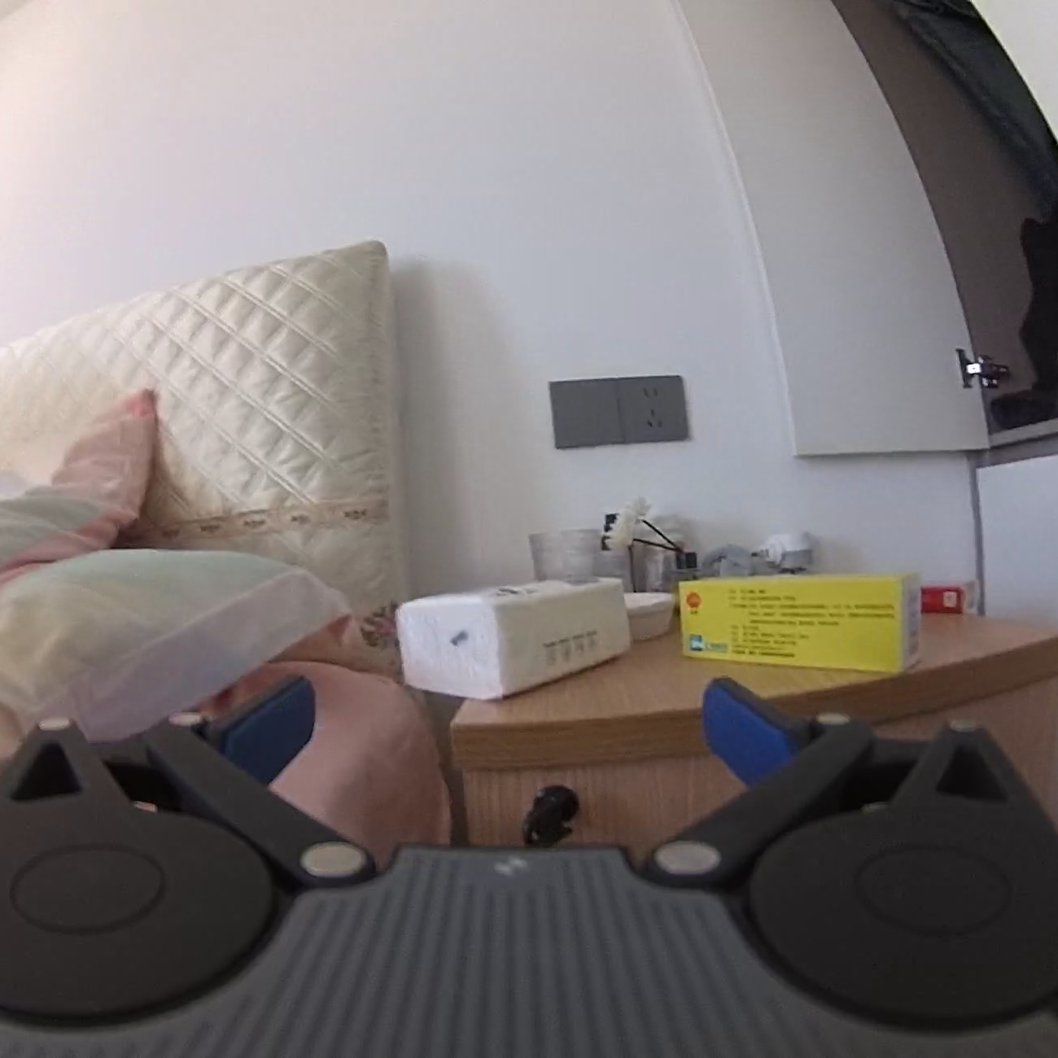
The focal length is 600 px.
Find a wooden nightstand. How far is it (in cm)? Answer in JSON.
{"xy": [612, 732], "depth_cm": 27.8}
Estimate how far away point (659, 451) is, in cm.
72.6
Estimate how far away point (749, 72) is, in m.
0.691
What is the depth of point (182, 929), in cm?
4.2
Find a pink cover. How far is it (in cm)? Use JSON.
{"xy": [368, 776], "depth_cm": 37.6}
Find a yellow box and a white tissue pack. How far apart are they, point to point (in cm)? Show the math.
Yellow box: at (815, 622), depth ≈ 31.1 cm
White tissue pack: at (500, 640), depth ≈ 32.1 cm
Gap in the image plane ≈ 18.0 cm
Depth gap = 32.1 - 31.1 = 1.0 cm
Total distance = √(gap in the image plane² + depth gap²) = √(18.0² + 1.0²) = 18.0 cm
